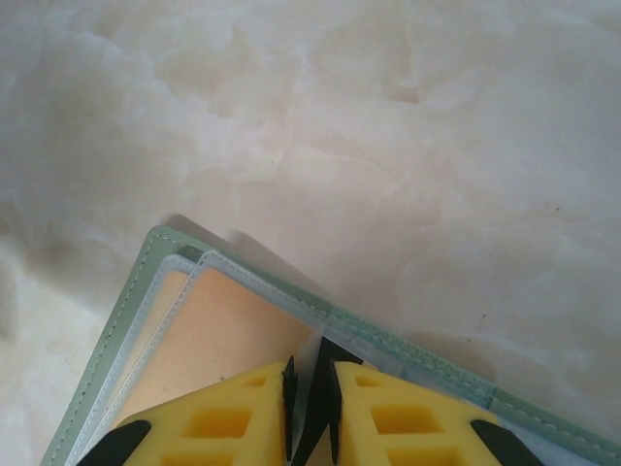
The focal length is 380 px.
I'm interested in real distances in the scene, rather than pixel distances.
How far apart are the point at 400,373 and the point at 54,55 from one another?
161mm

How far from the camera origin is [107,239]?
123 mm

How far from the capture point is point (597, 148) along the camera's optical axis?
0.094 metres

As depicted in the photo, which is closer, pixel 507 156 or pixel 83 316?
pixel 507 156

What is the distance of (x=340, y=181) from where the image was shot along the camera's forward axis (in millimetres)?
108

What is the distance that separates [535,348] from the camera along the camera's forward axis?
0.091 m

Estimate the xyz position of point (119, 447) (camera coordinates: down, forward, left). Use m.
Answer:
(0.031, 0.056, 0.028)

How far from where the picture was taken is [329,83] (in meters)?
0.113

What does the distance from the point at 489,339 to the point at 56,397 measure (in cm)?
13.0

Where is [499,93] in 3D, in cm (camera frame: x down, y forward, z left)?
(-3.8, 10.1, -5.0)

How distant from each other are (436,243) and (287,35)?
0.256ft

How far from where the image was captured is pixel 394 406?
0.069m

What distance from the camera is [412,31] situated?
109 millimetres

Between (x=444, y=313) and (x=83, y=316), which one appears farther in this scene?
(x=83, y=316)

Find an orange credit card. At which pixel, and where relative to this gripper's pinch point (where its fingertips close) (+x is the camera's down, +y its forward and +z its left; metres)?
[219, 335], offset (-0.007, 0.016, 0.027)

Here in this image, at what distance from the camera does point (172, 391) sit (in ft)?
0.363

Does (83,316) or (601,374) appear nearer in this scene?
(601,374)

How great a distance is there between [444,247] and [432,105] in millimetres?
39
